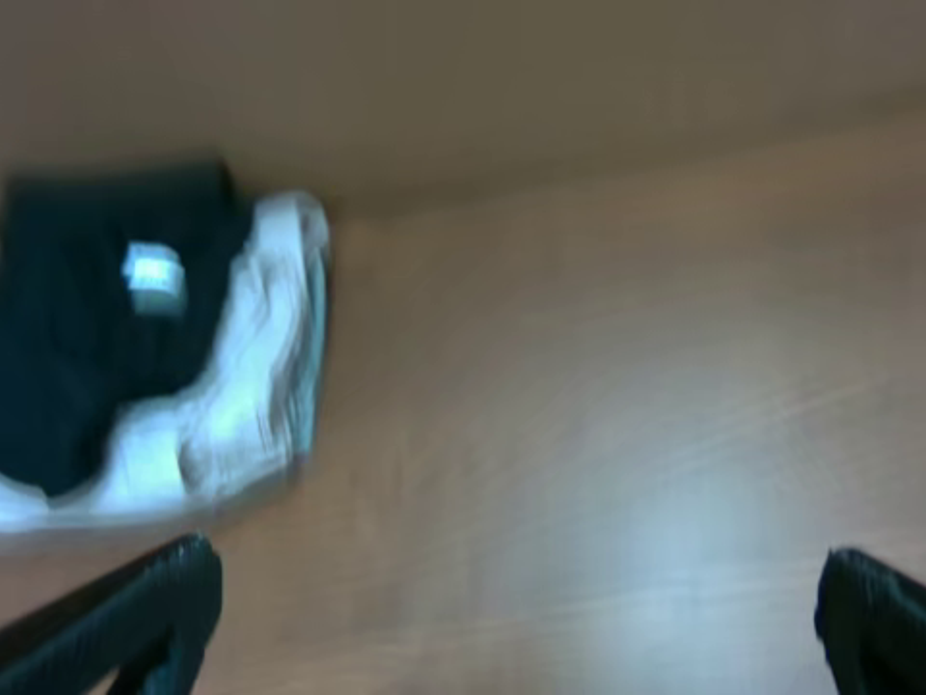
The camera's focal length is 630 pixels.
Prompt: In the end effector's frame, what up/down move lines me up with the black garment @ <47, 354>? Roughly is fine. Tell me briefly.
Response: Move the gripper 4 inches down.

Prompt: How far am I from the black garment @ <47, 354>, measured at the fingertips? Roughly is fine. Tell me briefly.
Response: Looks like 17 inches.

